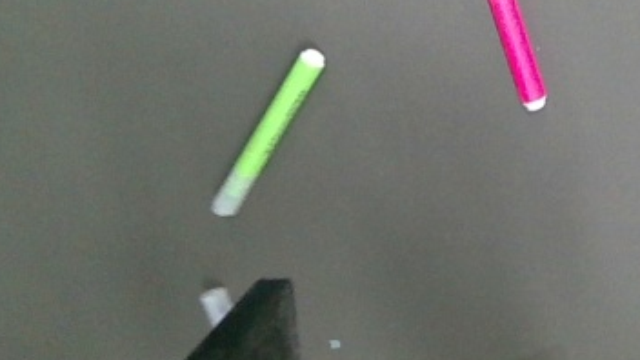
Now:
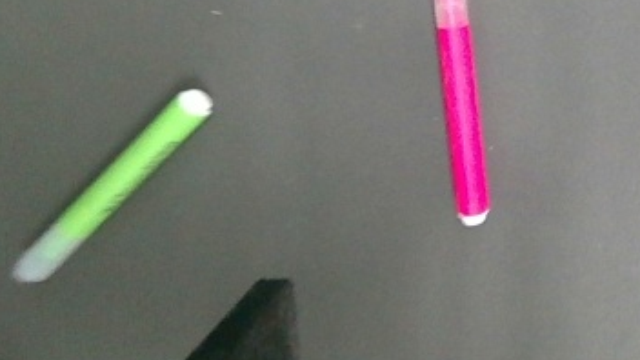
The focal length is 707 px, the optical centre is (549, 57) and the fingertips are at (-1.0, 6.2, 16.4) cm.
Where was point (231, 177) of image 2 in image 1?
[350, 112]
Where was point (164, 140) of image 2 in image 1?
[296, 91]
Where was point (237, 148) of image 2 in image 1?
[349, 88]
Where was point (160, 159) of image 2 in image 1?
[297, 106]
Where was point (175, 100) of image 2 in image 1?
[298, 60]
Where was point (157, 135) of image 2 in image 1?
[291, 88]
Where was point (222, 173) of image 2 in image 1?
[343, 110]
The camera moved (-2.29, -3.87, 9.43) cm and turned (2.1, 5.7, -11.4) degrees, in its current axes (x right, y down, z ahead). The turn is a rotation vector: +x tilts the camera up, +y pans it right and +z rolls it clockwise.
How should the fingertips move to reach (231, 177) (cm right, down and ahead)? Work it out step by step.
Same point in image 1: (350, 112)
Lens distortion: small
Without the rotation = (350, 112) rotated by (-2.1, -5.7, 11.4) degrees = (262, 91)
Shift in y = 91 − 177 = -86 px
Pixels from centre = 91 − 57 = 34 px
Depth = (focal length × move down − pixels from centre × move ahead) / shift = (707 × (-3.87) − 34 × 9.43) / (-86) = (-2736.09 − 320.62) / (-86) = -3056.71 / (-86) = 35.5 cm
Right of the camera = (x − centre x) × depth / focal length = (231 − 549) × 35.5 / 707 = -16.0 cm
Down from the camera = (y − centre y) × depth / focal length = (177 − 57) × 35.5 / 707 = 6.0 cm
Offset = (right, down, depth) − fingertips = (-16.0, 6.0, 35.5) − (-1.0, 6.2, 16.4) = (-15.0, -0.2, 19.1) cm
Would closing now pinch that exact spot? no
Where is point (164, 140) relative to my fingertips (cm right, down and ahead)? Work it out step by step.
Same point in image 1: (296, 91)
Lens distortion: small
Without the rotation = (296, 91) rotated by (-2.1, -5.7, 11.4) degrees = (209, 59)
Shift in y = 59 − 140 = -81 px
Pixels from centre = 59 − 57 = 2 px
Depth = (focal length × move down − pixels from centre × move ahead) / shift = (707 × (-3.87) − 2 × 9.43) / (-81) = (-2736.09 − 18.86) / (-81) = -2754.95 / (-81) = 34.0 cm
Right of the camera ≈ -18.6 cm
Down from the camera ≈ 4.1 cm
Offset = (right, down, depth) − fingertips = (-18.6, 4.1, 34.0) − (-1.0, 6.2, 16.4) = (-17.6, -2.1, 17.6) cm
Would closing now pinch that exact spot? no
